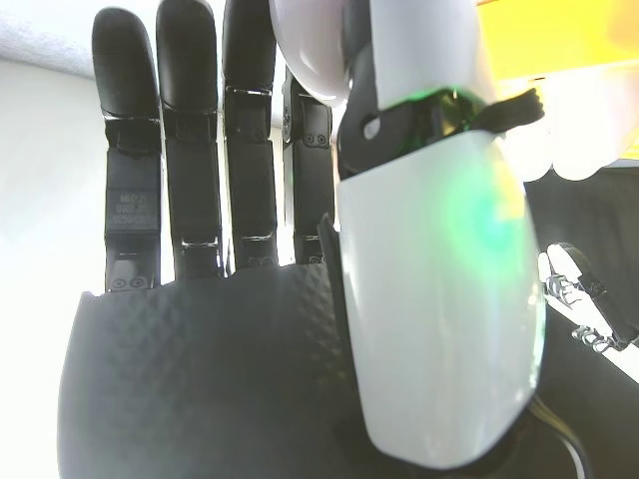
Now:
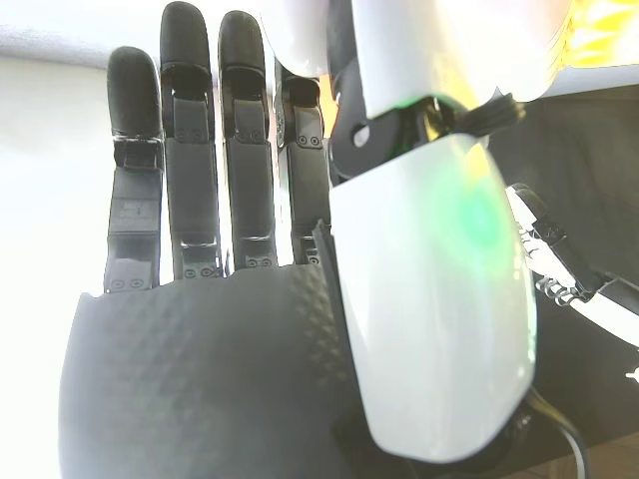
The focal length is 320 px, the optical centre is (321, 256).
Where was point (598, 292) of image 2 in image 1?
[632, 343]
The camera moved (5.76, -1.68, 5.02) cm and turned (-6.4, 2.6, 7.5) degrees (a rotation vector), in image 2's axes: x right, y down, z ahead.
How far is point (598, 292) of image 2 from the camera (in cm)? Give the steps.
Match in image 1: (632, 343)
Lens distortion: too large to triangulate
Estimated depth ~ 23.8 cm
